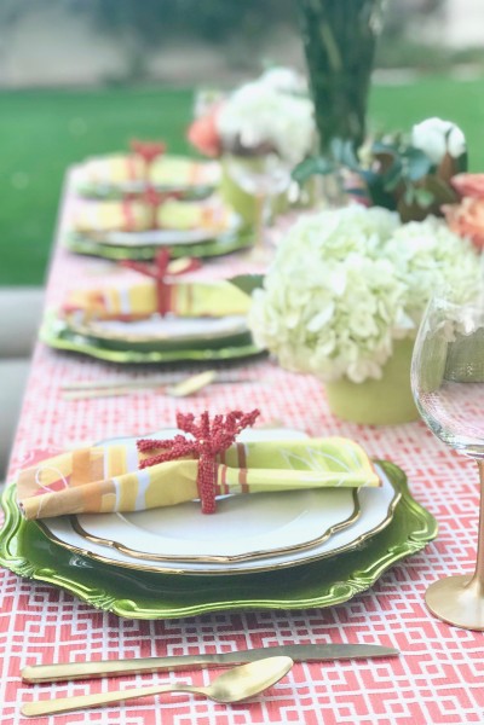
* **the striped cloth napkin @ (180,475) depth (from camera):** 139.7 centimetres
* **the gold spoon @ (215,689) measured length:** 20.0 centimetres
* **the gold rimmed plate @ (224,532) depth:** 136.1 centimetres
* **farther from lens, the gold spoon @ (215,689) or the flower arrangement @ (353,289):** the flower arrangement
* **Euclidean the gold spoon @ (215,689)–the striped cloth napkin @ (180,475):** 24.9 centimetres
